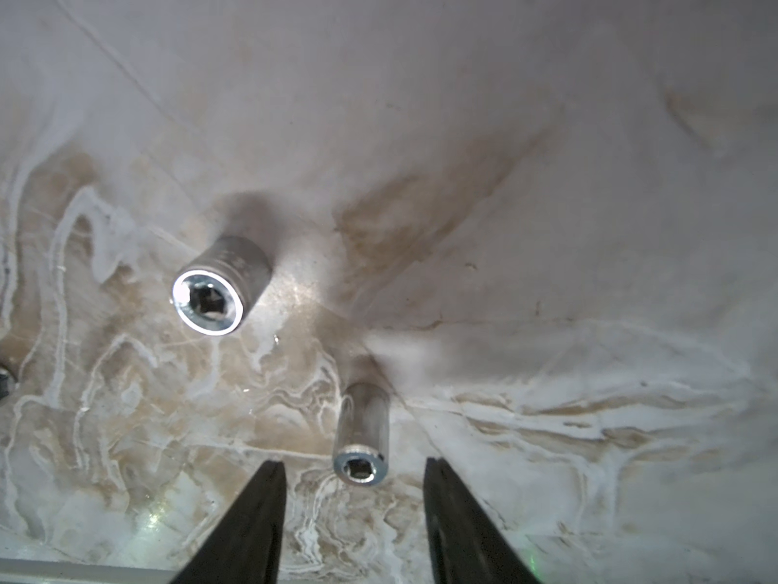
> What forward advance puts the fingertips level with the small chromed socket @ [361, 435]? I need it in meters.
0.009 m.
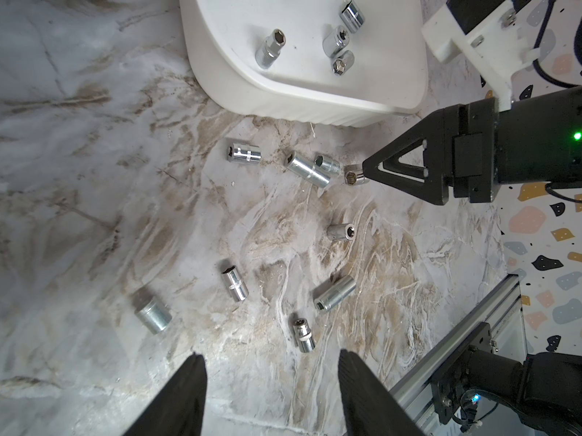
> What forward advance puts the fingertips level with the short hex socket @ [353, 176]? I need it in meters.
0.205 m.
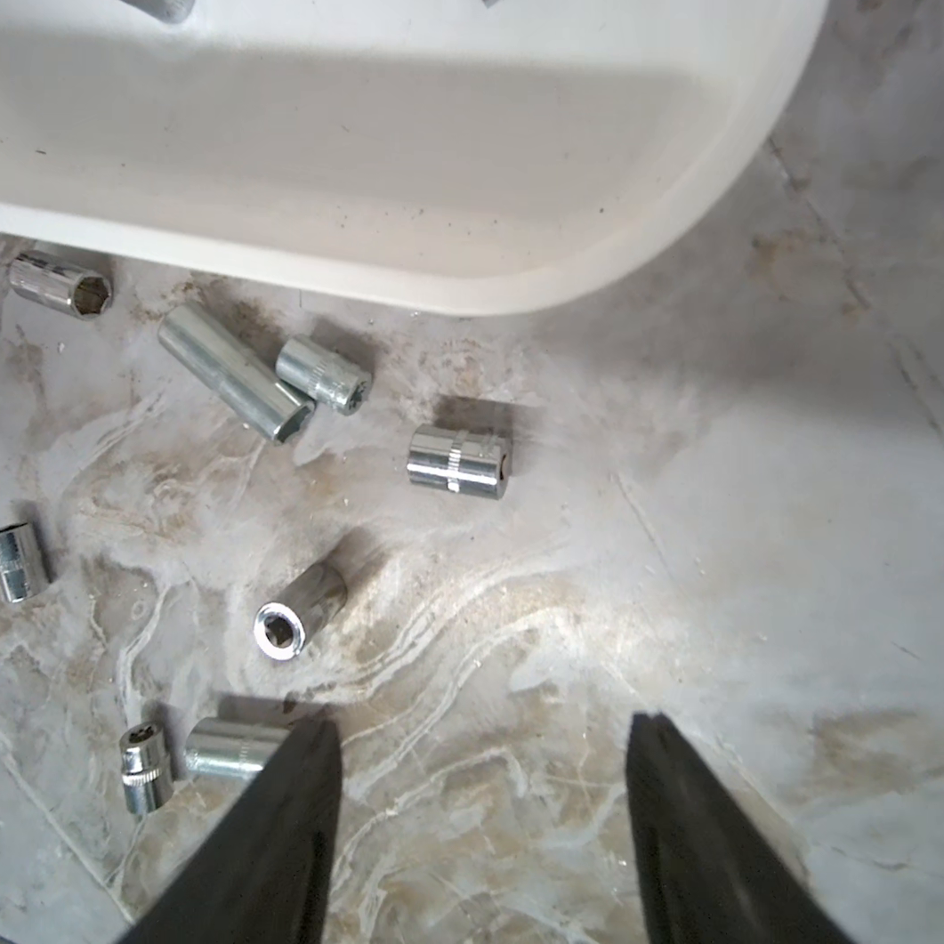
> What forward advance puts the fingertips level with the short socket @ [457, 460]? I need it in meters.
0.075 m.
